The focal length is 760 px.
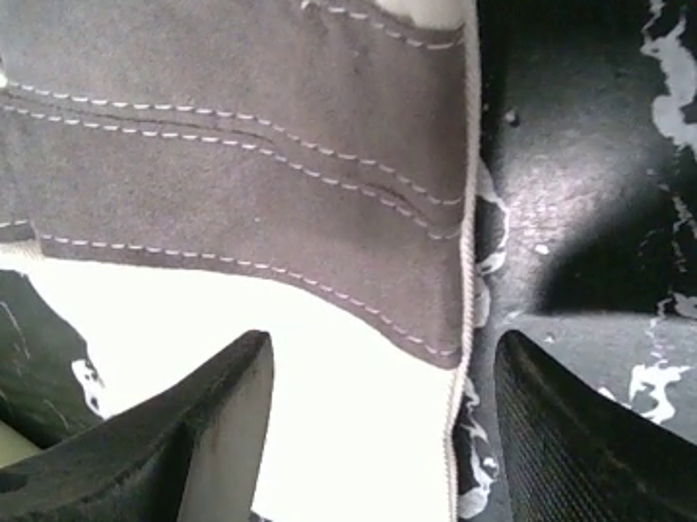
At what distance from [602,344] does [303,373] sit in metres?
0.073

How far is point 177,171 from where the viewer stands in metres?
0.162

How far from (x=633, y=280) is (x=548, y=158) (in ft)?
0.093

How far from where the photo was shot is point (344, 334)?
16.9cm

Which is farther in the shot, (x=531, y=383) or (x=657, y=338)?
(x=657, y=338)

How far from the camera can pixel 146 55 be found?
0.481 ft

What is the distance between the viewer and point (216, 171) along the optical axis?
6.17 inches

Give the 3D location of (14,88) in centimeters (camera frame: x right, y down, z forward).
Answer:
(-7.2, -3.7, 16.8)

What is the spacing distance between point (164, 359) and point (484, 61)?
129 mm

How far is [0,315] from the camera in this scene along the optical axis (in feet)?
0.887

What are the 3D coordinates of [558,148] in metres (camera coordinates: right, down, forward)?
(0.036, -0.020, 0.130)

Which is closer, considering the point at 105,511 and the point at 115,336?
the point at 105,511

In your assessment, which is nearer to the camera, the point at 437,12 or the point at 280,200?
the point at 437,12

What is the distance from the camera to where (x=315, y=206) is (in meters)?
0.149

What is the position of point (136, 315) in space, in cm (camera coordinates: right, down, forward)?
(-5.5, 1.4, 20.3)

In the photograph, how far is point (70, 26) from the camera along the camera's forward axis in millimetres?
151

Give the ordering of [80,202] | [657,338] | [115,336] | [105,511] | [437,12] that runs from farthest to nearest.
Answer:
[115,336], [80,202], [657,338], [437,12], [105,511]

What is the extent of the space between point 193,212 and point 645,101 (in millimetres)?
96

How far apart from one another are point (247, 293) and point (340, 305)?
0.025 meters

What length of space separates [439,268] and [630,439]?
58mm

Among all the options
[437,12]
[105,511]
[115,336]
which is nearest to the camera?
[105,511]

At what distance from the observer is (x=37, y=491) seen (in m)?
0.073

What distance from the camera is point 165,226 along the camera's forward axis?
0.567ft
